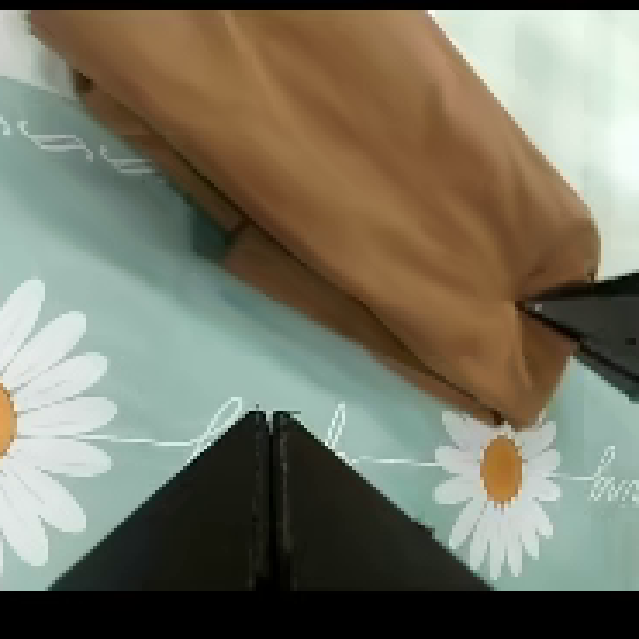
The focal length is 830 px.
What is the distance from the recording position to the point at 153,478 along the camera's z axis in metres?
0.346

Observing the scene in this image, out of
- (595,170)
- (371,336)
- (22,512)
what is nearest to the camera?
(22,512)

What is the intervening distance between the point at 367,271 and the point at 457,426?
0.144 metres

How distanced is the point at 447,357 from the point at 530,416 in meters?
0.086

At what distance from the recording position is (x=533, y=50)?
554 millimetres

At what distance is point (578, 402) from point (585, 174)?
0.518ft

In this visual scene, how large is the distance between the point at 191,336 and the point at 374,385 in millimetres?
113

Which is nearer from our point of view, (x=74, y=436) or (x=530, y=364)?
(x=74, y=436)

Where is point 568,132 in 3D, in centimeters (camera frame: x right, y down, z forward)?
(16.9, -12.7, 57.2)

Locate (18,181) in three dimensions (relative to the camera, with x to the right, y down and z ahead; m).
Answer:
(-0.117, -0.054, 0.317)

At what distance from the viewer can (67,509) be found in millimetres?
319

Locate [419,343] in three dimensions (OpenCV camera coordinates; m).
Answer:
(0.048, 0.012, 0.403)

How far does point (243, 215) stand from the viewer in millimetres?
370

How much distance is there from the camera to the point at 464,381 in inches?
16.93

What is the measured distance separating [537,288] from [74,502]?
0.845 feet

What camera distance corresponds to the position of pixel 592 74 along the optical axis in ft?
1.968

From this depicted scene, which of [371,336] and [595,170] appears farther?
[595,170]

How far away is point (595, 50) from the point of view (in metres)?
0.606

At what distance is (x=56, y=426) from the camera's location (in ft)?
1.048

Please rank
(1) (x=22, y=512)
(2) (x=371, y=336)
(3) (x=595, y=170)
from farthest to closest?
1. (3) (x=595, y=170)
2. (2) (x=371, y=336)
3. (1) (x=22, y=512)

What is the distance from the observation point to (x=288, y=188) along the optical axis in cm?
34.1

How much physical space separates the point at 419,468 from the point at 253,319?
0.133 meters
